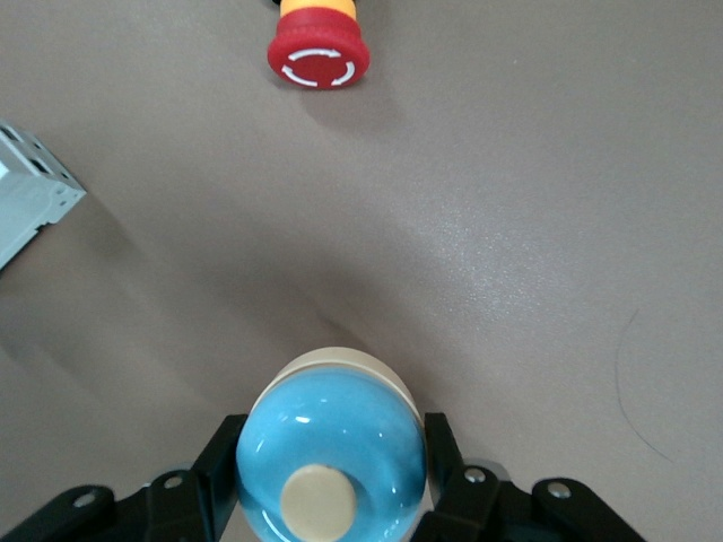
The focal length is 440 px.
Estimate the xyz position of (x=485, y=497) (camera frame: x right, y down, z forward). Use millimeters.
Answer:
(29, 54, 104)

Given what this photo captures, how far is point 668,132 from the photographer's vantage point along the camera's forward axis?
17.6cm

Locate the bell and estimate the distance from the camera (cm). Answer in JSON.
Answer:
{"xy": [331, 457], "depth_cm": 11.6}

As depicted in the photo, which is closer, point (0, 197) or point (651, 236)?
point (0, 197)

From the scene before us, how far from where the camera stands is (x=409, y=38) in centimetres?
18.0

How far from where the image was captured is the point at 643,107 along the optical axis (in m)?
0.176

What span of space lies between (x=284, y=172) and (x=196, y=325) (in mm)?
77

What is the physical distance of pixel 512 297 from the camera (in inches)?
7.17

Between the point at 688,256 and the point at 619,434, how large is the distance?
0.259ft

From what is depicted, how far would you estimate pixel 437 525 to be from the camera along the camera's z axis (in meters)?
0.087

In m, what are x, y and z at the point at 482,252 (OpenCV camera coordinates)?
(0.049, -0.009, 0.182)

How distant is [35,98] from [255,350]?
0.146 metres

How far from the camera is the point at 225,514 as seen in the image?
5.01 inches

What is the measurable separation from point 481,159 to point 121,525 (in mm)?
170

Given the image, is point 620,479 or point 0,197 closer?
point 0,197

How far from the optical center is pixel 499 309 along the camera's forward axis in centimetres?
18.3

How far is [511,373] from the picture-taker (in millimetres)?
183
